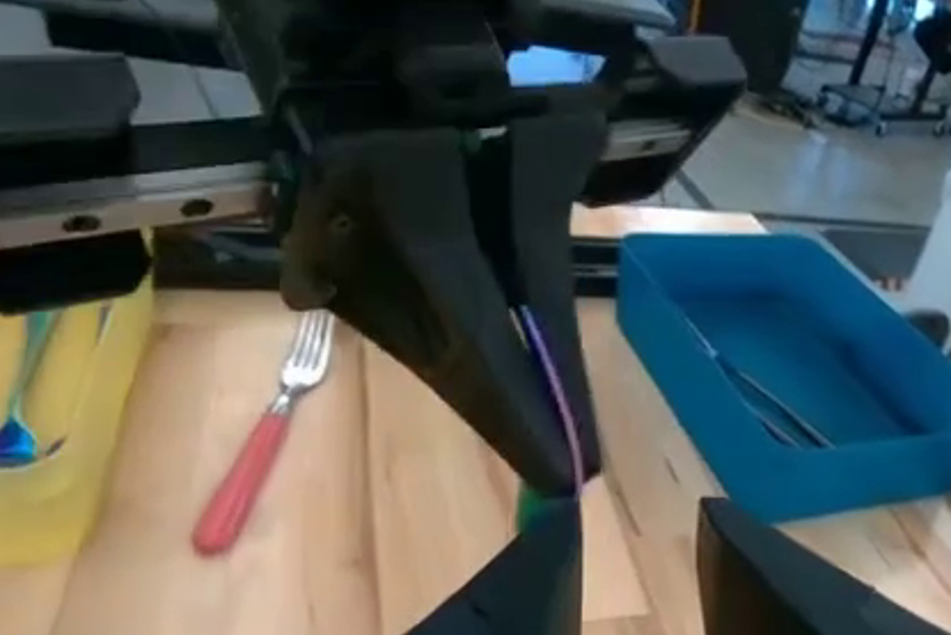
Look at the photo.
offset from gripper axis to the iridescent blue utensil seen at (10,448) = 31.0 centimeters to the left and 10.5 centimeters down
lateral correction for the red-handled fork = 19.0 centimeters to the left
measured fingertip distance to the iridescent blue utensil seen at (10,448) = 41.7 centimeters
